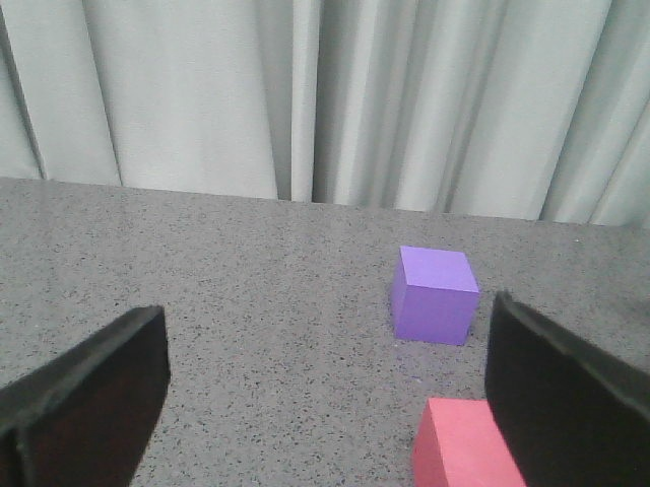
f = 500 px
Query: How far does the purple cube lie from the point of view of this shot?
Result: 417 mm.
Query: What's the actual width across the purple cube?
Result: 78 mm.
